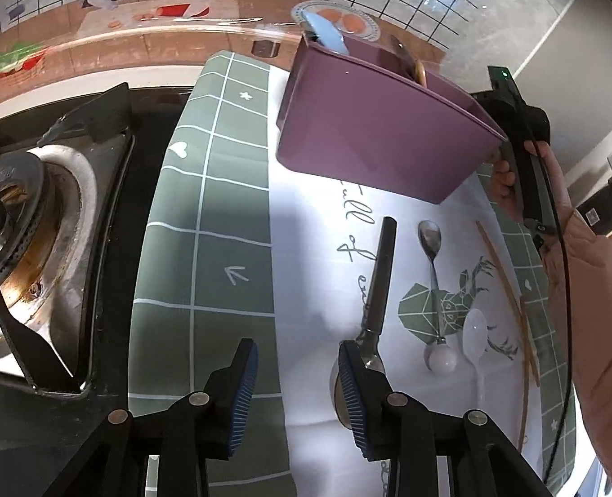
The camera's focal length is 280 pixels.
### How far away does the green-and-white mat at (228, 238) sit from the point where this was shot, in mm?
~167 mm

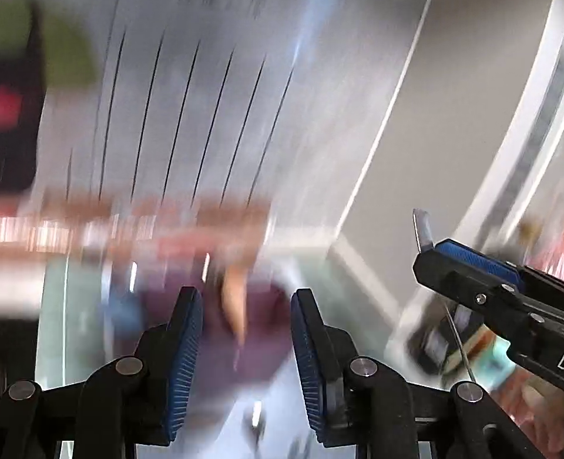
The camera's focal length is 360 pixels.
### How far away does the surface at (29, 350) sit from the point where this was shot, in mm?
~304 mm

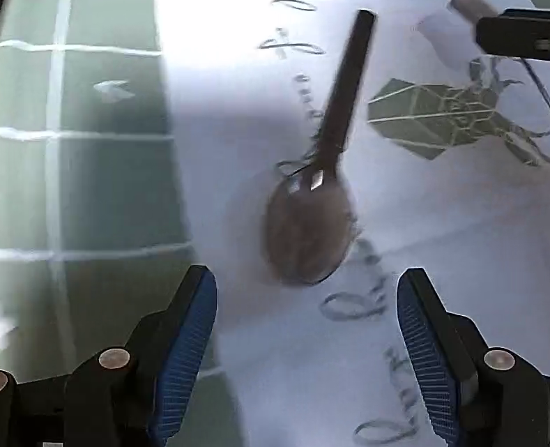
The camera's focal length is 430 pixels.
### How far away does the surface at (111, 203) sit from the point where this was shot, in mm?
~149 mm

